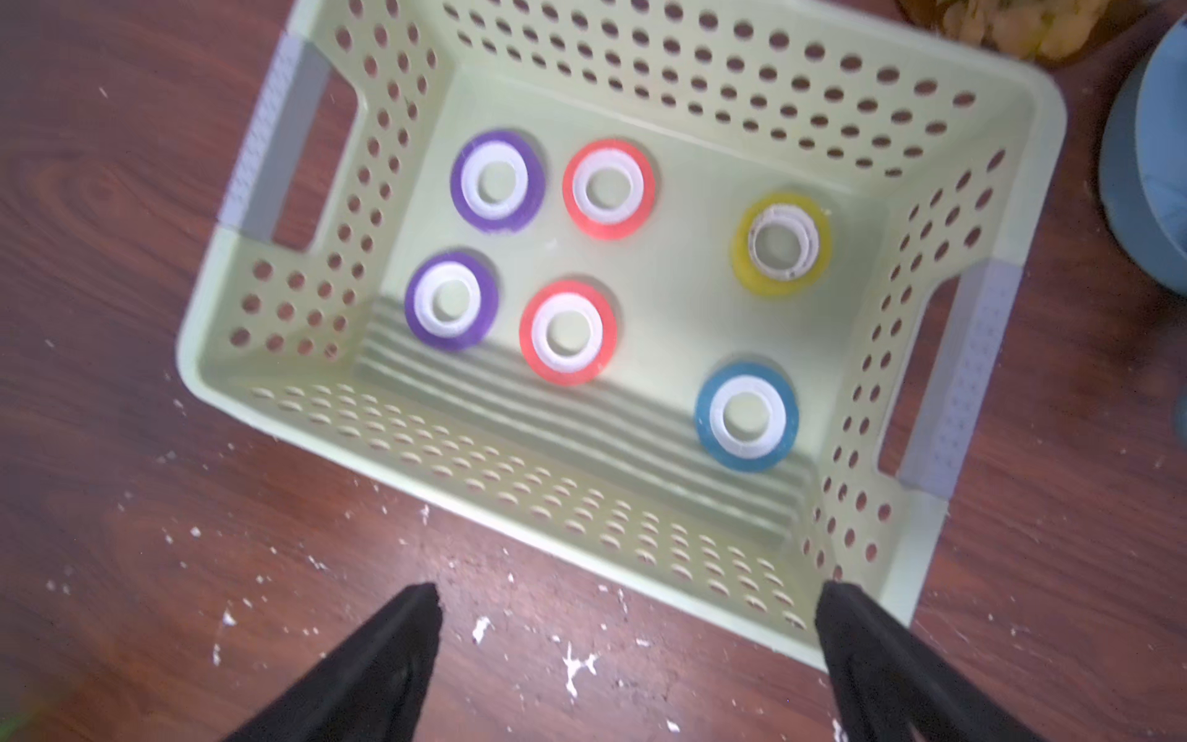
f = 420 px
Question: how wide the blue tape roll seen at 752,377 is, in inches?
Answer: 2.2 in

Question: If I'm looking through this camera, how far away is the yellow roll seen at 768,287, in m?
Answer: 0.230 m

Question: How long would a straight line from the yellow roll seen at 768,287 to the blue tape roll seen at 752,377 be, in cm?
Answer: 4.7 cm

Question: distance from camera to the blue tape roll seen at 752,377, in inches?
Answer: 9.0 in

